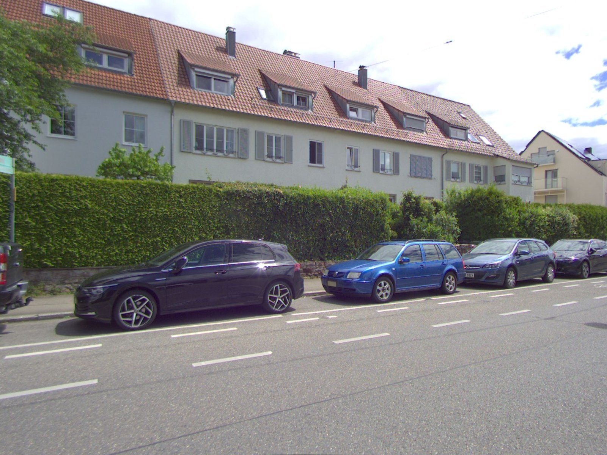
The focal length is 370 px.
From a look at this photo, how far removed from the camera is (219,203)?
11.0 metres

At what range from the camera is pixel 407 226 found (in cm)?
1837

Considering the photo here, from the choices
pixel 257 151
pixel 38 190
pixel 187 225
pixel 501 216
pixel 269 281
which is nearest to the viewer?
pixel 269 281

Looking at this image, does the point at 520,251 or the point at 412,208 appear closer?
the point at 520,251

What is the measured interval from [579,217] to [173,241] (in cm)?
2396

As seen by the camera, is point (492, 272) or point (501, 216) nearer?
point (492, 272)

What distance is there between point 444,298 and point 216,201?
6682mm

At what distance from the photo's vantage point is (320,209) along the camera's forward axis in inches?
501

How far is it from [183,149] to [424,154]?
17.4m

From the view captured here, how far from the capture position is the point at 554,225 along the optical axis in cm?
2016

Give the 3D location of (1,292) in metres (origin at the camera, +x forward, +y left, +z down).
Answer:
(5.30, 4.26, 0.89)

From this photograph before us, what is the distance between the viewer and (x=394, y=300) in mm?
8671

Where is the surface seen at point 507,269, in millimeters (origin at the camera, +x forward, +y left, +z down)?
(11296, -6184, 1226)

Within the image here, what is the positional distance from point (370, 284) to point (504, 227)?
12.7m

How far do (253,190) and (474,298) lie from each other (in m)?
6.78

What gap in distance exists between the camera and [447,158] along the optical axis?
94.4ft

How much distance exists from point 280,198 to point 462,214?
1142cm

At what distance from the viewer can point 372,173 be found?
25.1 meters

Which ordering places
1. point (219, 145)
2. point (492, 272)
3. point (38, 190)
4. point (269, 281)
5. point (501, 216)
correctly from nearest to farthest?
point (269, 281)
point (38, 190)
point (492, 272)
point (501, 216)
point (219, 145)

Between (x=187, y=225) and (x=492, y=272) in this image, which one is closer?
(x=187, y=225)

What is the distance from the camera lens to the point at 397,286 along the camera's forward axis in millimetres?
9119

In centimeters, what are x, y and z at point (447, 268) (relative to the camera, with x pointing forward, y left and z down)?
(1051, -406, 111)

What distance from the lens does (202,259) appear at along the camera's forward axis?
8149mm
